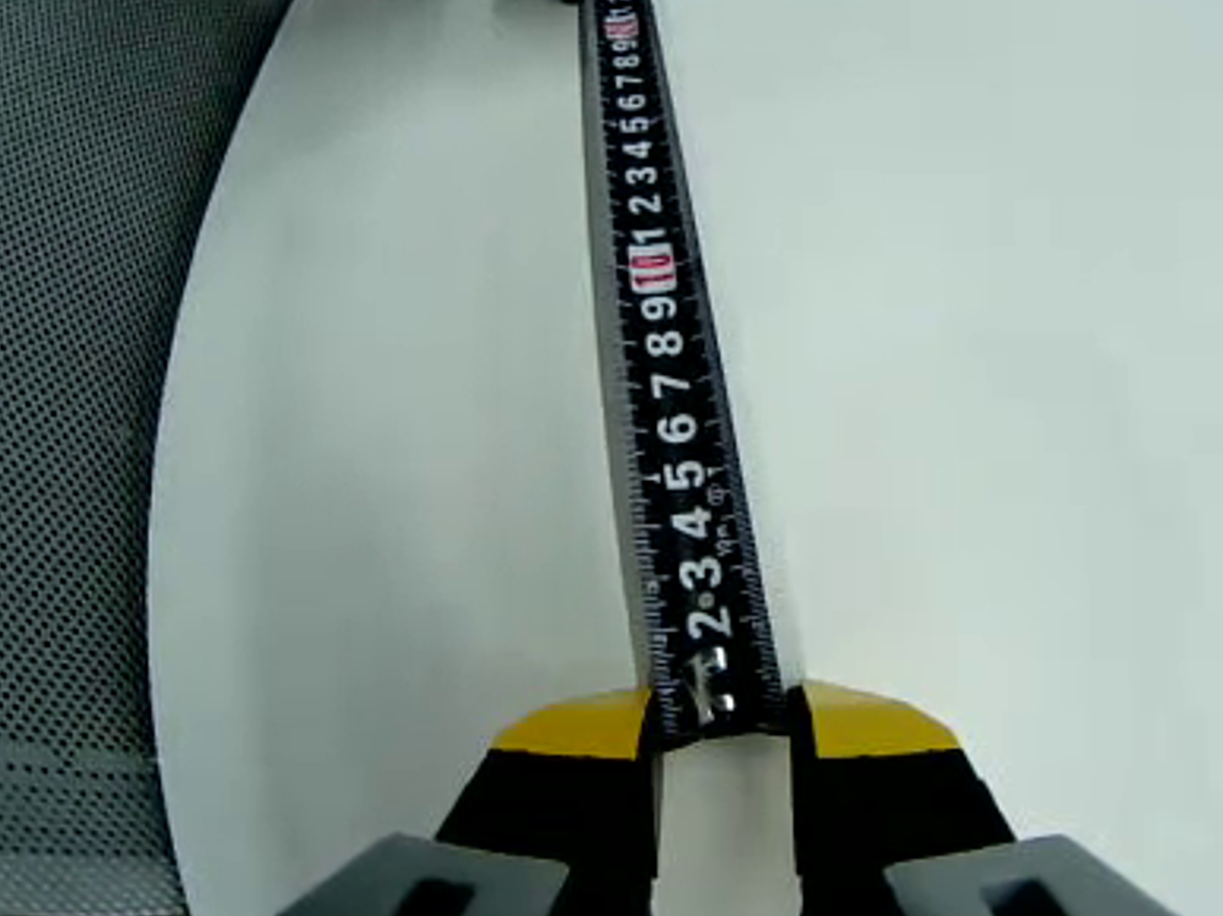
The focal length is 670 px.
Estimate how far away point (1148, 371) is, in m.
0.149
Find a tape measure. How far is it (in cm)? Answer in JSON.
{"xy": [696, 585], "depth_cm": 12.3}
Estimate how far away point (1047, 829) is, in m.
0.106
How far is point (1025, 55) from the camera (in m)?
0.199
